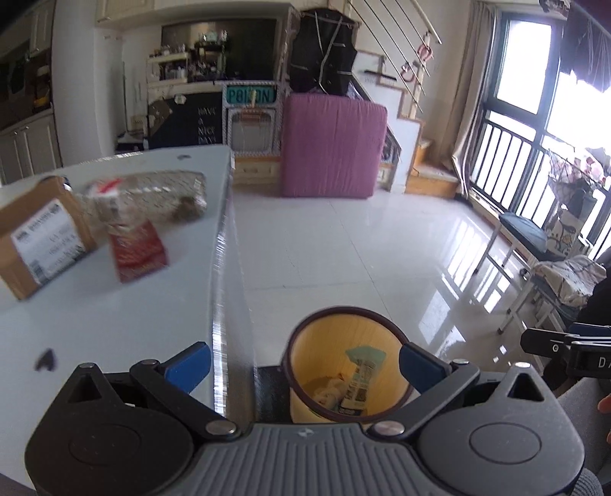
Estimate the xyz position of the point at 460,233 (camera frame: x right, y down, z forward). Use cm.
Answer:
(122.7, -34.4, 201.0)

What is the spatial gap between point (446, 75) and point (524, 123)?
0.906 m

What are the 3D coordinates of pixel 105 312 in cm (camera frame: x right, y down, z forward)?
(-17.8, 3.1, 20.7)

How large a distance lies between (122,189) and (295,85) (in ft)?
5.887

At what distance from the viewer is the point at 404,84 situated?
1.736 m

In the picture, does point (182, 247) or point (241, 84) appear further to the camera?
point (241, 84)

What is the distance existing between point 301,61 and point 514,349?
2160mm

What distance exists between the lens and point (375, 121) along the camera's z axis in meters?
1.761

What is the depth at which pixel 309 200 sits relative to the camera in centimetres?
203.8

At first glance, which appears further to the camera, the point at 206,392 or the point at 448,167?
the point at 448,167

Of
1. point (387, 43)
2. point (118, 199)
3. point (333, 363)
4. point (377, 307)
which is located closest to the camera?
point (118, 199)

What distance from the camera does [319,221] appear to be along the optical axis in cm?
182.8

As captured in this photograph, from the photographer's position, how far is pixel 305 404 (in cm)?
41.6

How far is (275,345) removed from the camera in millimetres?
1088

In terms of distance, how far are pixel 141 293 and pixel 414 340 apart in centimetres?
117.3

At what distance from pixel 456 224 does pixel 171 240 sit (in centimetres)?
233.4

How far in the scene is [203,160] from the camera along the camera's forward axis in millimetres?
504

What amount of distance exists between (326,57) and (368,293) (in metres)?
1.573

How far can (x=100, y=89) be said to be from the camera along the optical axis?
4.467 feet

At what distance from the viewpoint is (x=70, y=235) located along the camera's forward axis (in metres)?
0.233

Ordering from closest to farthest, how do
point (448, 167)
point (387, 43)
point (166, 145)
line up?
point (387, 43), point (166, 145), point (448, 167)

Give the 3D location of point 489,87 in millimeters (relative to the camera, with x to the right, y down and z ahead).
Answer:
(1787, -1839, 1862)

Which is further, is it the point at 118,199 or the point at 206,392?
the point at 118,199
